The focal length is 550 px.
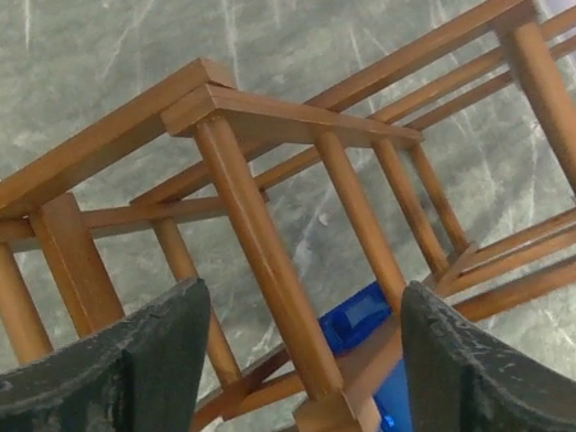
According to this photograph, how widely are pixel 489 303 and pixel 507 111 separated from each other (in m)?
0.336

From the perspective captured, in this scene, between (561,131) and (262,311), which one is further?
(262,311)

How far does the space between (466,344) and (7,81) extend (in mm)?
388

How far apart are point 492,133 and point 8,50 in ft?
1.338

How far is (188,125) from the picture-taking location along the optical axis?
0.173 meters

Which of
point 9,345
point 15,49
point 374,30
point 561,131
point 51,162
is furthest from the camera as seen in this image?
point 374,30

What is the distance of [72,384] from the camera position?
0.078 m

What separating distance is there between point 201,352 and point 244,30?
1.211ft

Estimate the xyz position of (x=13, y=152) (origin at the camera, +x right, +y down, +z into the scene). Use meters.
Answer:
(-0.182, -0.042, 0.380)

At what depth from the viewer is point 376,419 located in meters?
0.176

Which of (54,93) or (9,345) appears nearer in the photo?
(9,345)

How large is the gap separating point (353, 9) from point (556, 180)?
0.844ft

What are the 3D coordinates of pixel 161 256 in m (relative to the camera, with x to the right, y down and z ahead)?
(-0.087, 0.028, 0.391)

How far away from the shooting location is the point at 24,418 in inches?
2.38

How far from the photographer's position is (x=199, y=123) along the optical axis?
173 mm

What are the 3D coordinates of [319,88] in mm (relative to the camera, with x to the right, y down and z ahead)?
(28, -107, 466)

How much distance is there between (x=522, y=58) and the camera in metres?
0.237

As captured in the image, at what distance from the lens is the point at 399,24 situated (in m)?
0.509

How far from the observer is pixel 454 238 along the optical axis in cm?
44.7

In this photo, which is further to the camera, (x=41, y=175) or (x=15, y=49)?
(x=15, y=49)

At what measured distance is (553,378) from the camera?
79 mm

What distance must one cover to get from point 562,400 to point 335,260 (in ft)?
1.202

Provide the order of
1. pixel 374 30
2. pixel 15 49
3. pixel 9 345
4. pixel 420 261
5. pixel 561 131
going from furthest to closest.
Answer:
pixel 374 30, pixel 420 261, pixel 15 49, pixel 9 345, pixel 561 131
